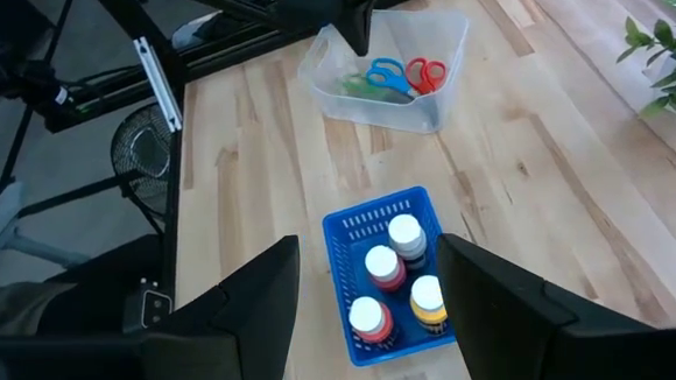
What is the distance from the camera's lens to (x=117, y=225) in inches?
68.07

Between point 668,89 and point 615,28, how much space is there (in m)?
0.186

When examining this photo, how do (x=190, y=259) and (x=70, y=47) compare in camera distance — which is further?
(x=70, y=47)

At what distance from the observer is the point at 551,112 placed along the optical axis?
1.503 feet

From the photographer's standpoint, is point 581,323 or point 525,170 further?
point 525,170

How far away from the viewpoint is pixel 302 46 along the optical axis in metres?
0.651

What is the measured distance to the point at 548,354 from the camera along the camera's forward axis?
63mm

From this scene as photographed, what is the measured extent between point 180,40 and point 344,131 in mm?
415

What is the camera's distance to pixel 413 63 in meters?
0.548

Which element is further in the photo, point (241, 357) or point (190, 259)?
point (190, 259)

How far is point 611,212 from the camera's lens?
383 mm

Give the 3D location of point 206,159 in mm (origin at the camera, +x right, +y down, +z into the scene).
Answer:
(-199, -47, 578)

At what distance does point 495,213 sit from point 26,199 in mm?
2439

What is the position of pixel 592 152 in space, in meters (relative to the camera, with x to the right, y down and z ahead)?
(0.286, -0.043, 0.420)

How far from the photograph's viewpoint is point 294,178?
51.4cm

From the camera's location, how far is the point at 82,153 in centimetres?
207.3

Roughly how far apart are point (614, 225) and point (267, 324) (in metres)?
0.422

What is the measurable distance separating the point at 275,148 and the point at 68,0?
3683 mm

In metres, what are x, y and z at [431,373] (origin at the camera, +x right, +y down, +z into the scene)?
(0.089, 0.174, 0.357)

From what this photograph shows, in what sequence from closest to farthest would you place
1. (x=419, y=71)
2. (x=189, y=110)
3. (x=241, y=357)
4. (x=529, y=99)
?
(x=241, y=357) < (x=529, y=99) < (x=419, y=71) < (x=189, y=110)

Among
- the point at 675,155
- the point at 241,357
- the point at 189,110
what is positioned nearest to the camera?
the point at 241,357

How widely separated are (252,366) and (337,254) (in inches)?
13.03

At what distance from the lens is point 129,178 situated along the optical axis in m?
1.312
